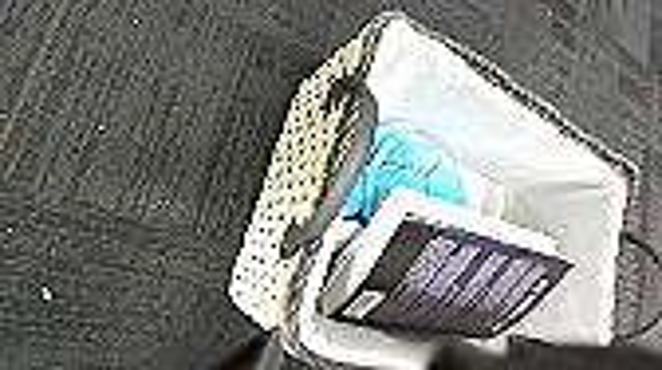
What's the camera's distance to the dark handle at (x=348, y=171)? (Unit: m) about 0.218 m
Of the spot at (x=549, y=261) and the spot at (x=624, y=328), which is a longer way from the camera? the spot at (x=624, y=328)
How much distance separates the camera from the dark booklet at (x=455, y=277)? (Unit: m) about 0.378 m
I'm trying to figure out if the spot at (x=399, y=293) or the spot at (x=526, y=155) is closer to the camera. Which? the spot at (x=399, y=293)
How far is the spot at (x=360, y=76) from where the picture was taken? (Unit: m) about 0.279 m
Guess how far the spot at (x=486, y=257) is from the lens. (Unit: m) about 0.371 m
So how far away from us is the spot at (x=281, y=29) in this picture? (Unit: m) about 0.442 m
